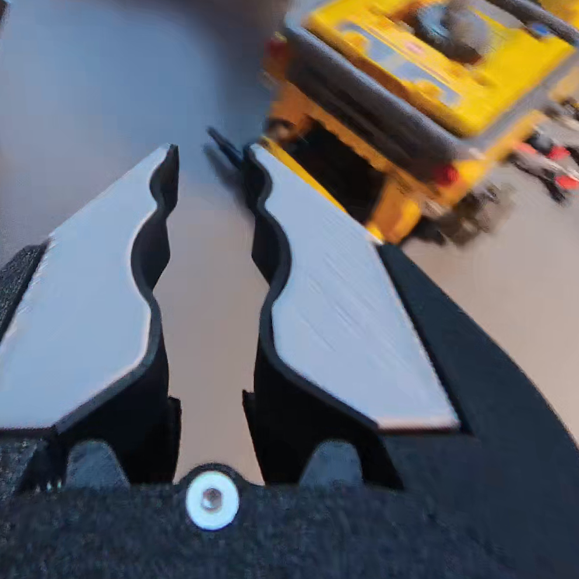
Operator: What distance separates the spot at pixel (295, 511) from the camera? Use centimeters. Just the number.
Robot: 5.7
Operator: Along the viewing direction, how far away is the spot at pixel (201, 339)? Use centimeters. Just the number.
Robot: 21.4
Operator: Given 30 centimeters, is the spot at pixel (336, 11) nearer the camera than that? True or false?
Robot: true
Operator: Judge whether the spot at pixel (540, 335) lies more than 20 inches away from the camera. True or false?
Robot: false
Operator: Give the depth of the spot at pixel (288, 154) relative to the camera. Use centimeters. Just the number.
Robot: 21.4
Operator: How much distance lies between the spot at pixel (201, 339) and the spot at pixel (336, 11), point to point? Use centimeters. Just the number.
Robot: 14.8
